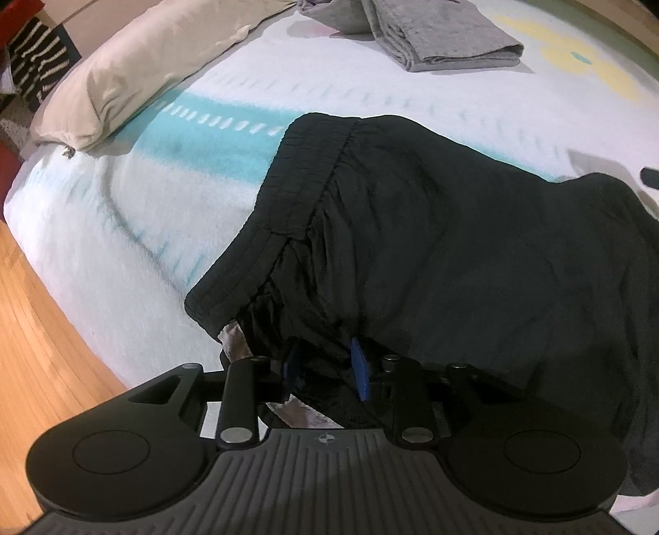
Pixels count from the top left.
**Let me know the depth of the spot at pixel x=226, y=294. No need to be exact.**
approximately 149 millimeters

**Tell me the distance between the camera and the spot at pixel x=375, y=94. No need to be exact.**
approximately 261 millimeters

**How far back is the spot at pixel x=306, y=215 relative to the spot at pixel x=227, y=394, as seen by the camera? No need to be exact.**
approximately 84 millimeters

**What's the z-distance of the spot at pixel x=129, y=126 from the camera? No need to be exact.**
approximately 282 millimeters

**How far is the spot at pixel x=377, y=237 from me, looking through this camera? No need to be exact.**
approximately 159 millimeters

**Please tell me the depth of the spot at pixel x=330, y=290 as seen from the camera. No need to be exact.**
approximately 151 millimeters

